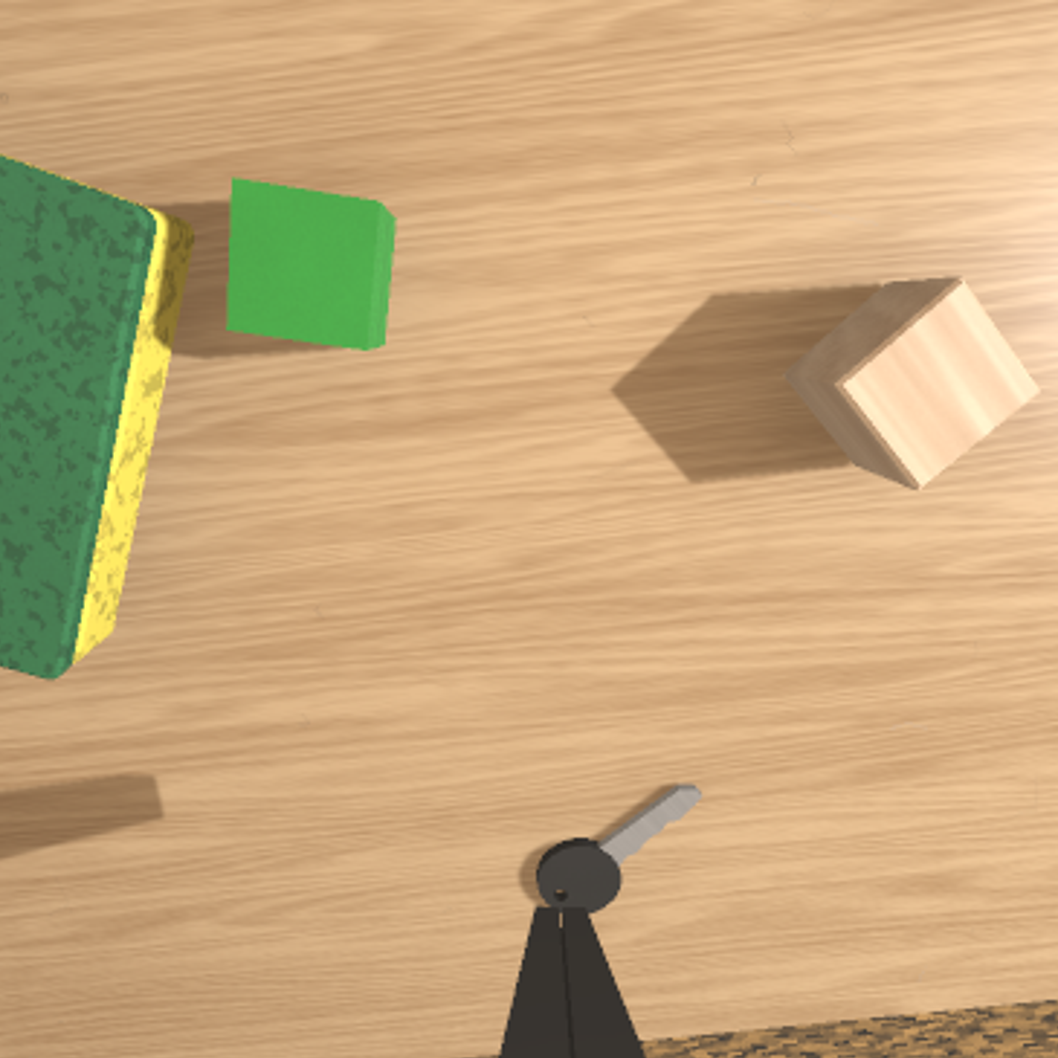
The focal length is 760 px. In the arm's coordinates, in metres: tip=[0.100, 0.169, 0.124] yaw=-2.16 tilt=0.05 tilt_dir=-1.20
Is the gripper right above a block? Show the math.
Block: pixel (308, 265)
Going straight down, the gripper lands at: (536, 733)
Error right in the image ≈ -0.045 m
Error up in the image ≈ 0.112 m
Image right, in the arm's axes = (cos(yaw), sin(yaw)) = (cos(-2.16), sin(-2.16)) = (-0.556, -0.831)
Image up, in the arm's axes = (-sin(yaw), cos(yaw)) = (0.831, -0.556)
Move = error right · image right + error up · image up = -0.045 · (-0.556, -0.831) + 0.112 · (0.831, -0.556) = (0.118, -0.025) m
Goal = tip + move = (0.100, 0.169) + (0.118, -0.025) = (0.218, 0.144) m
Length of the move = √(0.118² + (-0.025)²) = 0.121 m
Lined up (within 0.02 m)? 0.121 ≥ 0.02, so no
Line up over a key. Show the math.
Key: pixel (601, 862)
Going straight down, the gripper lands at: (536, 733)
Error right in the image ≈ 0.019 m
Error up in the image ≈ -0.037 m
Image right, in the arm's axes = (cos(yaw), sin(yaw)) = (cos(-2.16), sin(-2.16)) = (-0.556, -0.831)
Image up, in the arm's axes = (-sin(yaw), cos(yaw)) = (0.831, -0.556)
Move = error right · image right + error up · image up = 0.019 · (-0.556, -0.831) + (-0.037) · (0.831, -0.556) = (-0.041, 0.005) m
Goal = tip + move = (0.100, 0.169) + (-0.041, 0.005) = (0.059, 0.174) m
Length of the move = √((-0.041)² + 0.005²) = 0.041 m
Already lined up (within 0.02 m)? 0.041 ≥ 0.02, so no
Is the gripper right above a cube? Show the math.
Cube: pixel (911, 378)
Going straight down, the gripper lands at: (536, 733)
Error right in the image ≈ 0.068 m
Error up in the image ≈ 0.093 m
Image right, in the arm's axes = (cos(yaw), sin(yaw)) = (cos(-2.16), sin(-2.16)) = (-0.556, -0.831)
Image up, in the arm's axes = (-sin(yaw), cos(yaw)) = (0.831, -0.556)
Move = error right · image right + error up · image up = 0.068 · (-0.556, -0.831) + 0.093 · (0.831, -0.556) = (0.039, -0.108) m
Goal = tip + move = (0.100, 0.169) + (0.039, -0.108) = (0.139, 0.061) m
Length of the move = √(0.039² + (-0.108)²) = 0.115 m
Lined up (within 0.02 m)? 0.115 ≥ 0.02, so no
